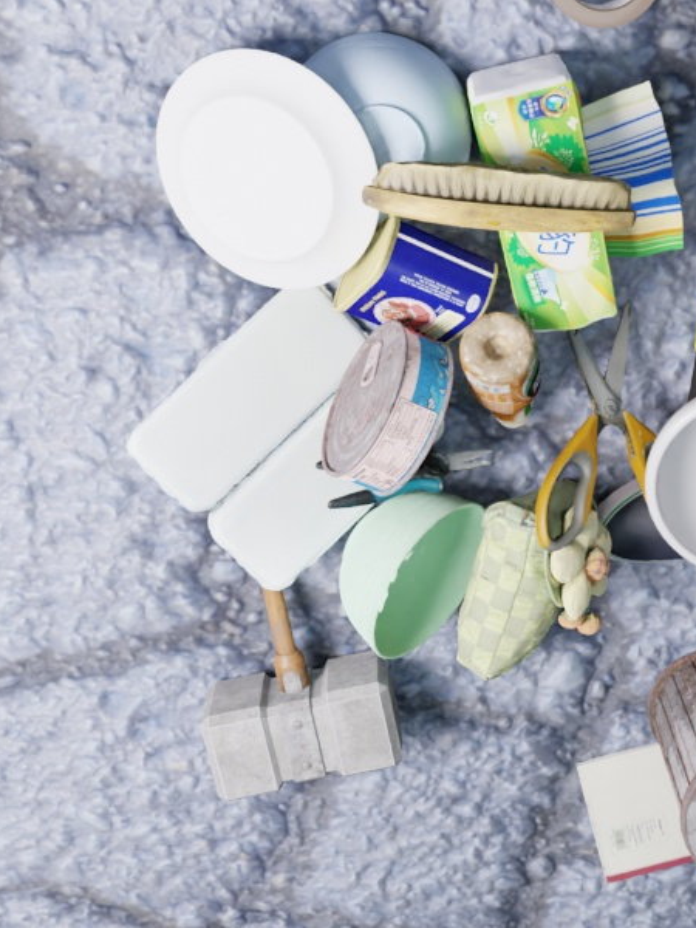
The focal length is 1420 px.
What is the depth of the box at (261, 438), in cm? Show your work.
Endpoints: (186, 509), (365, 332)
Actual size ≈ 20.5 cm
Size in pixels = √((365 - 186)² + (509 - 332)²) = 252 px
Distance = focal length × actual size / size in pixels = 1420 × 20.5 / 252 = 115.5 cm
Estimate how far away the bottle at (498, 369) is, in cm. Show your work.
Endpoints: (505, 312), (505, 427)
Actual size ≈ 9.2 cm
Size in pixels = 427 - 312 = 115 px
Distance = focal length × actual size / size in pixels = 1420 × 9.2 / 115 = 113.6 cm
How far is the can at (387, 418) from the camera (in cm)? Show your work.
Endpoints: (422, 335), (355, 483)
Actual size ≈ 12.6 cm
Size in pixels = √((422 - 355)² + (483 - 335)²) = 162 px
Distance = focal length × actual size / size in pixels = 1420 × 12.6 / 162 = 110.4 cm
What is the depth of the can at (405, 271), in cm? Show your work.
Endpoints: (360, 257), (481, 313)
Actual size ≈ 10.4 cm
Size in pixels = √((481 - 360)² + (313 - 257)²) = 133 px
Distance = focal length × actual size / size in pixels = 1420 × 10.4 / 133 = 111.0 cm
